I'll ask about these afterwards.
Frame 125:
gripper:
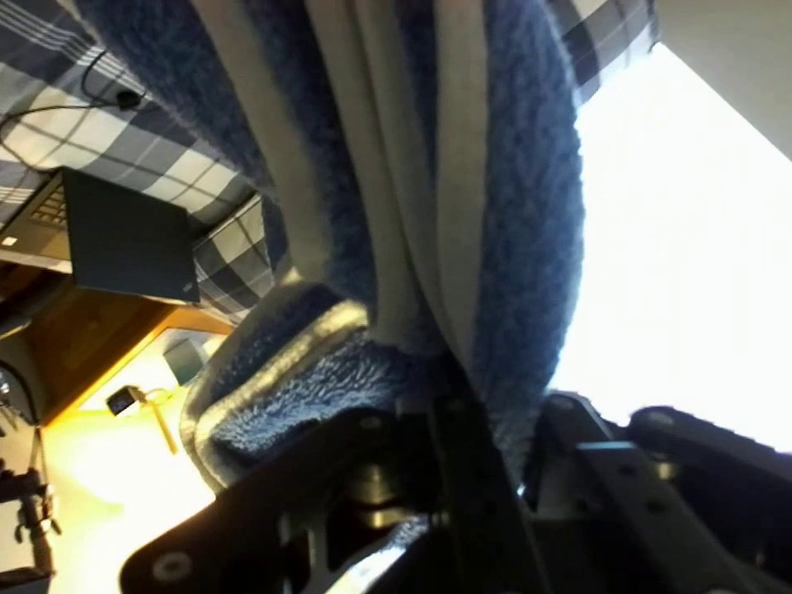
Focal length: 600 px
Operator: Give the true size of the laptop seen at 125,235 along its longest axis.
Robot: 0.37 m
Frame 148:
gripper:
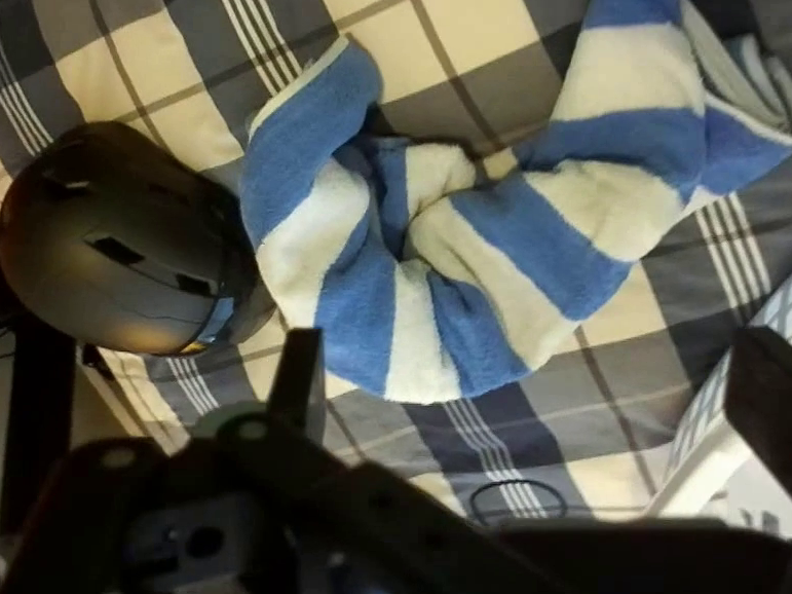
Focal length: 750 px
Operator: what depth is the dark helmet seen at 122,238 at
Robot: 0.73 m
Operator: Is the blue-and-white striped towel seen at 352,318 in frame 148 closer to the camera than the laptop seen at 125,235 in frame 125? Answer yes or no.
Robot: yes
